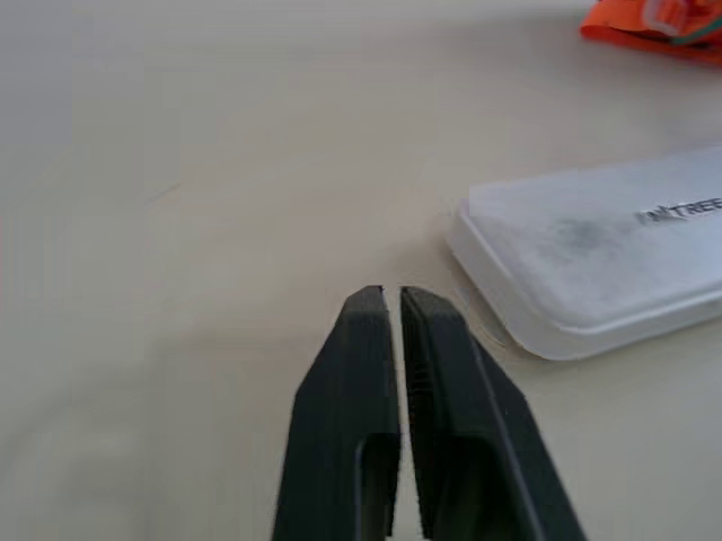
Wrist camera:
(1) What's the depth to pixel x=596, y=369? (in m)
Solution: Estimated at 0.146 metres.
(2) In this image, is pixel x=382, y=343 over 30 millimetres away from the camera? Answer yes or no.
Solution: yes
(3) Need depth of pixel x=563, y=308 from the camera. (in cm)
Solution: The camera is 13.1 centimetres from pixel x=563, y=308.
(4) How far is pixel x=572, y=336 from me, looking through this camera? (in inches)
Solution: 5.1 inches or so.
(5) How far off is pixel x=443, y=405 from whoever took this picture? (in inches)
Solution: I'd say 2.4 inches.
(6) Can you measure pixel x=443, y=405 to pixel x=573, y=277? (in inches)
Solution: Somewhere around 3.8 inches.
